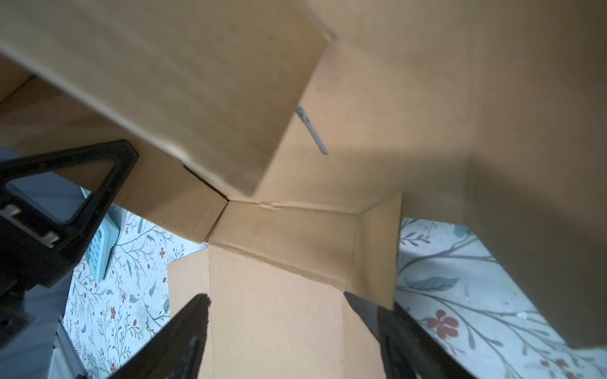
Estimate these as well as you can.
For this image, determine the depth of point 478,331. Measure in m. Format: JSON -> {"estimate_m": 0.123}
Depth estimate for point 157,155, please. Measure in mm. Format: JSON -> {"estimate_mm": 167}
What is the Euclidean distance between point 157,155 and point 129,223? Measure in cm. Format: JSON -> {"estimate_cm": 29.2}
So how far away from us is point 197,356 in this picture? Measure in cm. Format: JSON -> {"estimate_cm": 8.3}
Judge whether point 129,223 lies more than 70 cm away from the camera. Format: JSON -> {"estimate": false}
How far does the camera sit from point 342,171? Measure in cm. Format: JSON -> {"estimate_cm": 10.5}
